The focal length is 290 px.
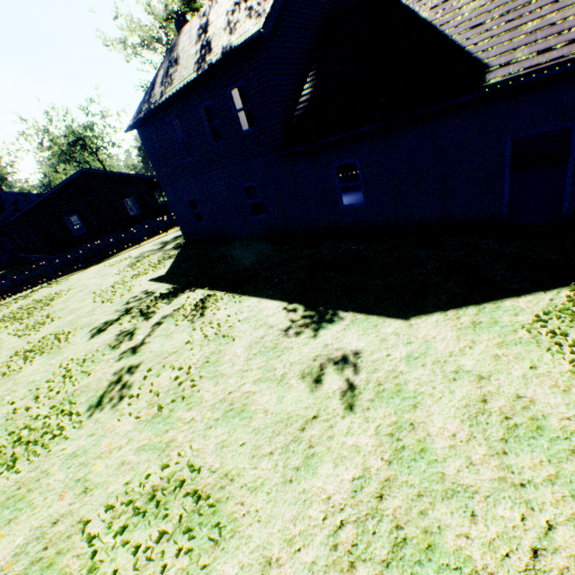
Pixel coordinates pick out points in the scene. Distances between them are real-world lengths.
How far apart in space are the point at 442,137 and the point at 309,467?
8.52 meters

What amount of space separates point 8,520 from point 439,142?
1139cm

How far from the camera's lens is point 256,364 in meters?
5.46

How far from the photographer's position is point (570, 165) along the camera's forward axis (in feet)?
21.5

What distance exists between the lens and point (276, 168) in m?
11.6

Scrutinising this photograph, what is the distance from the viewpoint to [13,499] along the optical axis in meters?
4.20

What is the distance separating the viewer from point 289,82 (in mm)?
10836

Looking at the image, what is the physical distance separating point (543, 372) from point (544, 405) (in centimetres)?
56

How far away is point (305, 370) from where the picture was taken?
4.94 meters

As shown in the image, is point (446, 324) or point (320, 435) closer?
point (320, 435)

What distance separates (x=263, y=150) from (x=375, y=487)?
11.6 m

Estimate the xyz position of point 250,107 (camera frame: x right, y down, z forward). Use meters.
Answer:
(-1.42, -6.85, 10.94)

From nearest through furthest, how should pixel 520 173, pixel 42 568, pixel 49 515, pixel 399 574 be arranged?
pixel 399 574
pixel 42 568
pixel 49 515
pixel 520 173

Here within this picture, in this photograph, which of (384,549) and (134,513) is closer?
(384,549)

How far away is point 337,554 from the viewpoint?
2.65 m

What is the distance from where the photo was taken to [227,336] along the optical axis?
6.55 m

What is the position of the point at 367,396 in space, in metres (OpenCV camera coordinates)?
(1.14, 1.56, 4.11)

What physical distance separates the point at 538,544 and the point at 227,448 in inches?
130

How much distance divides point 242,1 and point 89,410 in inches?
602

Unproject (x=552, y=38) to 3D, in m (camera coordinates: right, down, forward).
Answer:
(5.57, -5.23, 6.03)

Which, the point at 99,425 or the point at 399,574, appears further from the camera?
the point at 99,425

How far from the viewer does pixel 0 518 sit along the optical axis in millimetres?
3975

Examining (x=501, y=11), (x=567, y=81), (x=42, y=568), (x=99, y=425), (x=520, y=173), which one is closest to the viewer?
(x=42, y=568)
